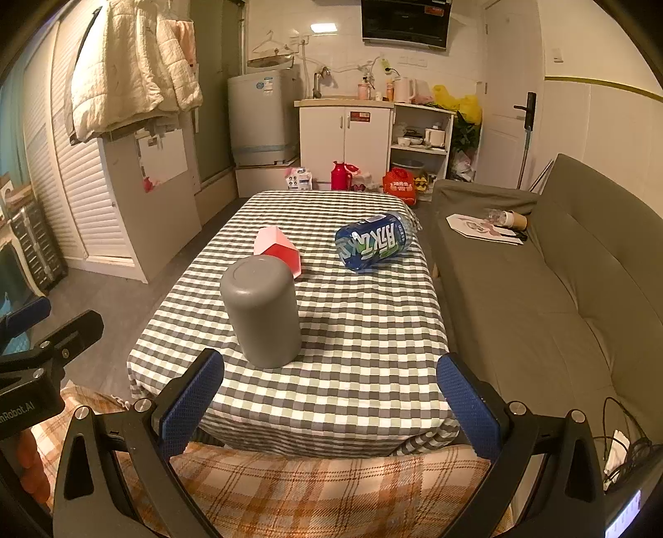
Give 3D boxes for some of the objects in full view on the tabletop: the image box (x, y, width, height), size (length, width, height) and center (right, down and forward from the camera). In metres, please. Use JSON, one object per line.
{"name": "gray cylindrical container", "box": [220, 255, 81, 114], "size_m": [0.063, 0.057, 0.101], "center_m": [-0.065, 0.049, 0.241]}

